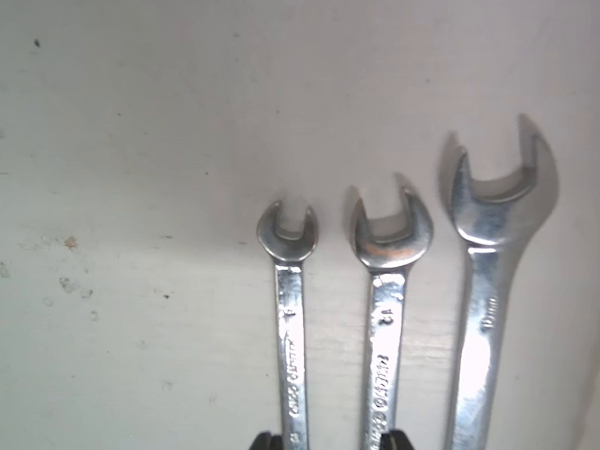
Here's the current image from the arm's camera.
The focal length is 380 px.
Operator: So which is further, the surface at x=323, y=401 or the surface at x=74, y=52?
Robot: surface at x=323, y=401
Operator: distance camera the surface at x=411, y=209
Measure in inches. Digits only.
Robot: 5
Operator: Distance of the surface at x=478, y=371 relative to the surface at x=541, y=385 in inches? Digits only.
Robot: 1
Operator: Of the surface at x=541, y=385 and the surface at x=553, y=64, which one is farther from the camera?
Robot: surface at x=541, y=385
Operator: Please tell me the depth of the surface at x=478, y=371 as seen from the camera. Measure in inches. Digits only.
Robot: 5
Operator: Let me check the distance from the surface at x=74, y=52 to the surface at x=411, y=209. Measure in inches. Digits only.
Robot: 4
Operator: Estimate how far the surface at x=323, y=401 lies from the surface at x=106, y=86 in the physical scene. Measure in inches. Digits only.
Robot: 5
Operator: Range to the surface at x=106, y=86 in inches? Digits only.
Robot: 5
